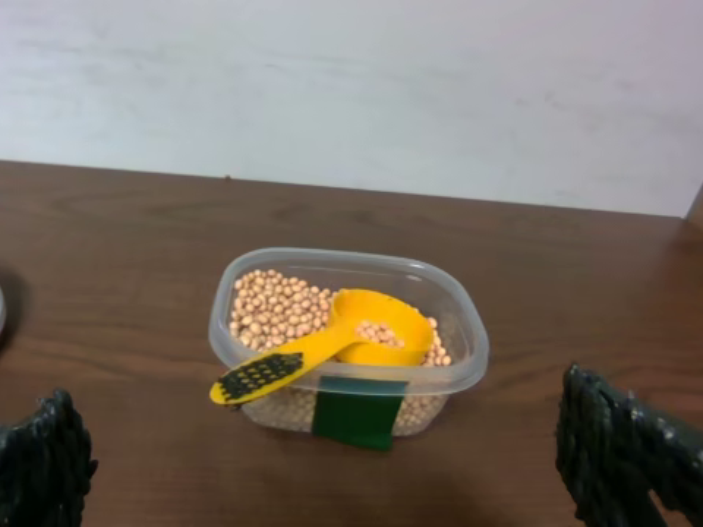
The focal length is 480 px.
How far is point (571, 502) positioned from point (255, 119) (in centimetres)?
48.1

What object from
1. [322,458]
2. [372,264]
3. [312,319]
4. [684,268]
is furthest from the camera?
[684,268]

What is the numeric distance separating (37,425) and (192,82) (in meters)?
0.525

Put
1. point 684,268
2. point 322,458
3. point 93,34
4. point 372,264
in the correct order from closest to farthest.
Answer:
point 322,458 → point 372,264 → point 93,34 → point 684,268

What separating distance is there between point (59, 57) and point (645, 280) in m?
0.683

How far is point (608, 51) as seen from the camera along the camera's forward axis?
1.869 ft

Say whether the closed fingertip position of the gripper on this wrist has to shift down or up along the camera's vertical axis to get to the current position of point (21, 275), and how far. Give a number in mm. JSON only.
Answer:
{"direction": "up", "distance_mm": 24}

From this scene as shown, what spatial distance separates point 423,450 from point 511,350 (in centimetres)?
13.4

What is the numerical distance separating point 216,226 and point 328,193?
0.165 metres

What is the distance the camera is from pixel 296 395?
25.7 centimetres

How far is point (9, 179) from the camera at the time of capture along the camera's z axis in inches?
20.14

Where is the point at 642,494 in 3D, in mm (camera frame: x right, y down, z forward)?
(41, 32, 71)

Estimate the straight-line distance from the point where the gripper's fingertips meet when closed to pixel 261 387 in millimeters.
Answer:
121

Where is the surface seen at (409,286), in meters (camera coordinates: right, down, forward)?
(0.039, 0.016, 0.336)

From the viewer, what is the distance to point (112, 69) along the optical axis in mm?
513

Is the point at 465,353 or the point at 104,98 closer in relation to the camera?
the point at 465,353

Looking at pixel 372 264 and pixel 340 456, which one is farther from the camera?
pixel 372 264

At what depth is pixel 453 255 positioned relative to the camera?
0.512 m

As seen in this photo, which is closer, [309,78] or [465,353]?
[465,353]

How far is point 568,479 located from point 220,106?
1.792ft

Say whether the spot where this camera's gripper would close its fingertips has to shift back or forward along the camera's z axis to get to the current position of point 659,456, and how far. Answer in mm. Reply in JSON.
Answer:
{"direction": "back", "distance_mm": 24}

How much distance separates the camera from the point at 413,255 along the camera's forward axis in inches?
19.67

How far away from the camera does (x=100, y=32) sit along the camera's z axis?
493 mm

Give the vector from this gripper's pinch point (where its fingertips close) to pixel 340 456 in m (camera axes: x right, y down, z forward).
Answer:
(0.002, 0.079, 0.187)

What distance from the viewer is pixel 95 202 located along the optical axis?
1.622 ft

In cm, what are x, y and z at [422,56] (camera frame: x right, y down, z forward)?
(8.0, -23.6, 54.8)

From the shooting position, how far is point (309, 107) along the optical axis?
56.2 centimetres
